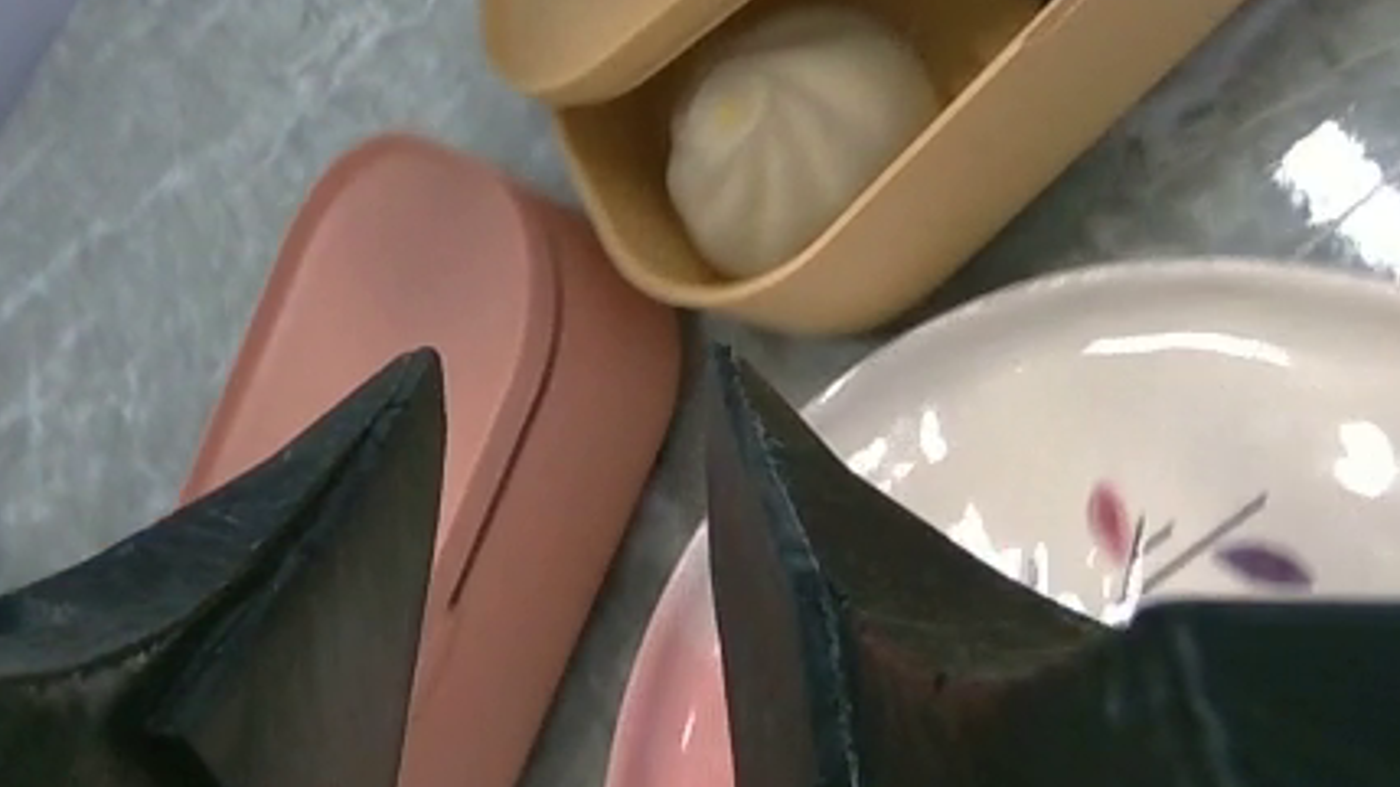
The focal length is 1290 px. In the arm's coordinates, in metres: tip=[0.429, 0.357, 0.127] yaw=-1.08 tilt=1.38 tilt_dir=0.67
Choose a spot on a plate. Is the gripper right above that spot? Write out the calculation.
Plate: at (1137, 432)
Where the gripper would land: (1015, 518)
Error right in the image ≈ 0.023 m
Error up in the image ≈ 0.011 m
Image right, in the arm's axes = (cos(yaw), sin(yaw)) = (cos(-1.08), sin(-1.08)) = (0.471, -0.882)
Image up, in the arm's axes = (-sin(yaw), cos(yaw)) = (0.882, 0.471)
Move = error right × image right + error up × image up = 0.023 × (0.471, -0.882) + 0.011 × (0.882, 0.471) = (0.021, -0.015) m
Goal = tip + move = (0.429, 0.357) + (0.021, -0.015) = (0.450, 0.342) m
Distance to move = √(0.021² + (-0.015)²) = 0.026 m
Lined up (within 0.02 m)? 0.026 ≥ 0.02, so no
